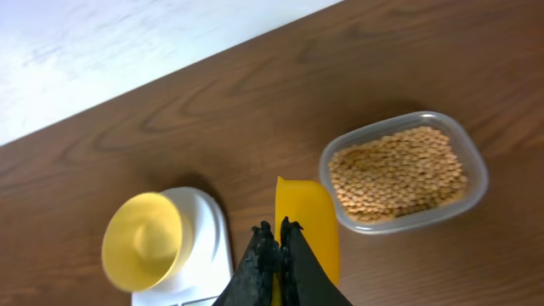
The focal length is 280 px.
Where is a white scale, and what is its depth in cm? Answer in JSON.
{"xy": [193, 288], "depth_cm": 36.5}
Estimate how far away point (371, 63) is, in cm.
44.3
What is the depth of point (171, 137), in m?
0.500
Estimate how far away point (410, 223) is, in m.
0.283
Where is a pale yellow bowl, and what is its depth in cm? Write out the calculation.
Location: (142, 259)
Edge pixels: (121, 206), (163, 279)
Span in pixels = sqrt((163 - 121)^2 + (279 - 206)^2) = 84 px
Real span ≈ 11.0 cm
Distance = focal length * real span / span in pixels = 280 * 11.0 / 84 = 36.7 cm
